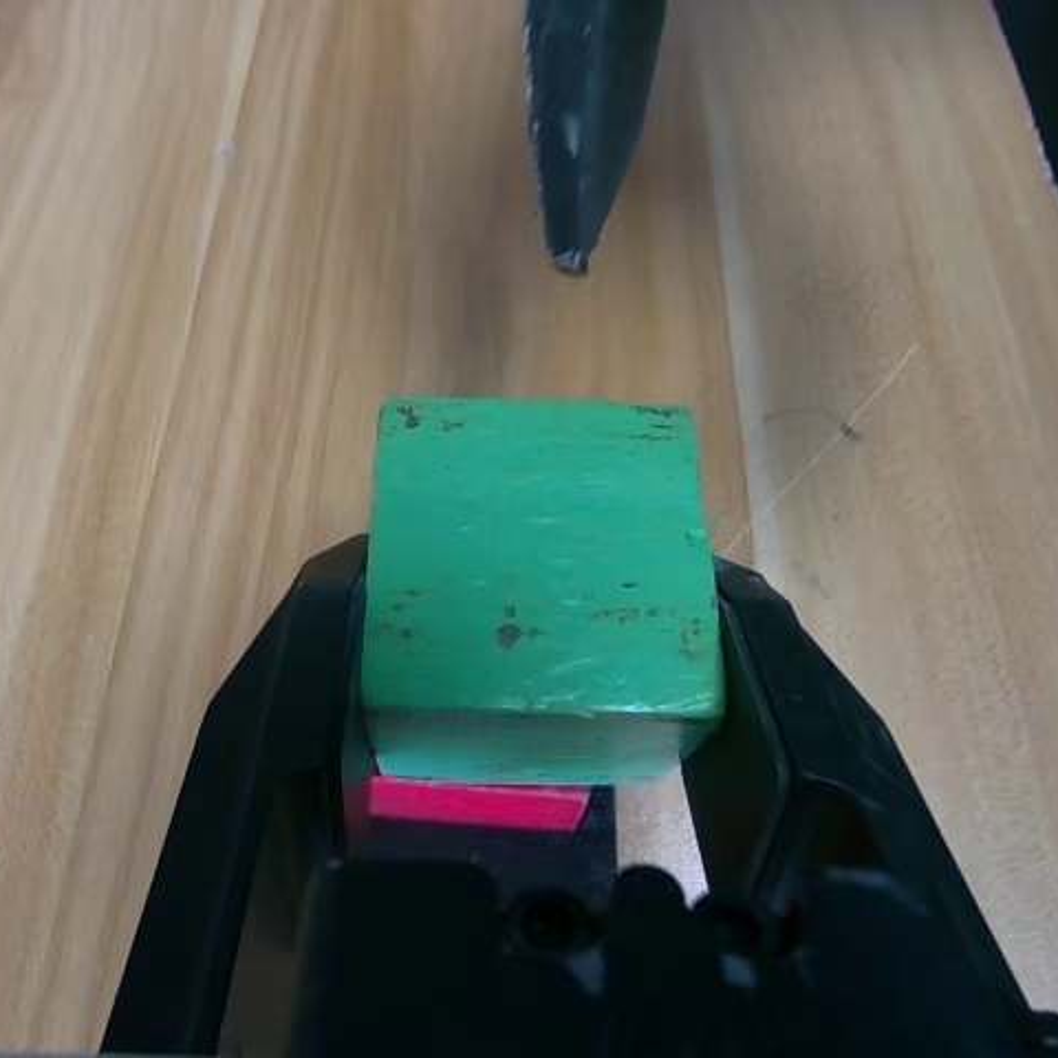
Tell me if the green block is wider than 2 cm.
Yep

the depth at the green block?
Around 10.0 cm

